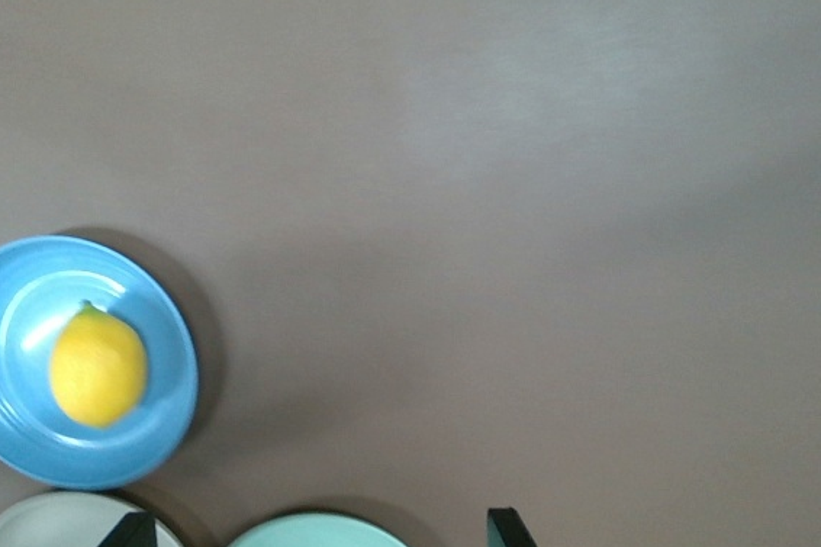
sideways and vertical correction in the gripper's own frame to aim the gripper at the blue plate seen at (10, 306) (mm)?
left: 249 millimeters, then up: 34 millimeters
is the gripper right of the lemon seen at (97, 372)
yep
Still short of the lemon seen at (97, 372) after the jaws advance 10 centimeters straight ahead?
yep
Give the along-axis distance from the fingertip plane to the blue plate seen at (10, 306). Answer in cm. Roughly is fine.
26 centimeters
